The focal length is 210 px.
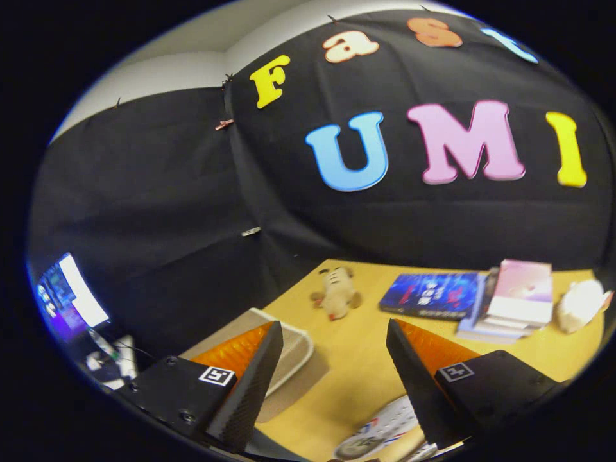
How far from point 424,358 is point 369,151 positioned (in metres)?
0.76

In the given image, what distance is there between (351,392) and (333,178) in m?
0.85

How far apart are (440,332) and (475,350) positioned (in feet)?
0.37

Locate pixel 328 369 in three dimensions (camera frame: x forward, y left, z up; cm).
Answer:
(38.6, -3.5, -36.6)

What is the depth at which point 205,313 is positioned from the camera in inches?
34.98

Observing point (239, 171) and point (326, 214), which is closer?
point (326, 214)

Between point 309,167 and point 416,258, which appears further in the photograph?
point 309,167

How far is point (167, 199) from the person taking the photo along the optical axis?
88.4cm

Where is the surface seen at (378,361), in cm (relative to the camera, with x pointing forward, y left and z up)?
(36.5, -14.6, -33.6)

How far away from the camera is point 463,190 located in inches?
20.66

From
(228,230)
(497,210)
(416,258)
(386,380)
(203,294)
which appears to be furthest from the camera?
(228,230)

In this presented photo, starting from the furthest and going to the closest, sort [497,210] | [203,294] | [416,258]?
[203,294] → [416,258] → [497,210]

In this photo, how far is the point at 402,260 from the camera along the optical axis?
80.1 cm

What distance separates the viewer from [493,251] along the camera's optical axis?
0.51m

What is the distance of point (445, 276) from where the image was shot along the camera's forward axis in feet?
1.64

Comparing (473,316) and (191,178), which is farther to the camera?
(191,178)

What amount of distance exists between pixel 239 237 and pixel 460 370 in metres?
1.17

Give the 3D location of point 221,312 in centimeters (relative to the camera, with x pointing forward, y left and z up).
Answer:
(94.5, 46.2, -46.5)

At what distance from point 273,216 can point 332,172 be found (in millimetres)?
495

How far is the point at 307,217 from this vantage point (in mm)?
1073

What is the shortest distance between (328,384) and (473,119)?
35.56 inches

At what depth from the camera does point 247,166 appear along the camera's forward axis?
1.17 m

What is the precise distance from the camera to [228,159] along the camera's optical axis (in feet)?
3.82
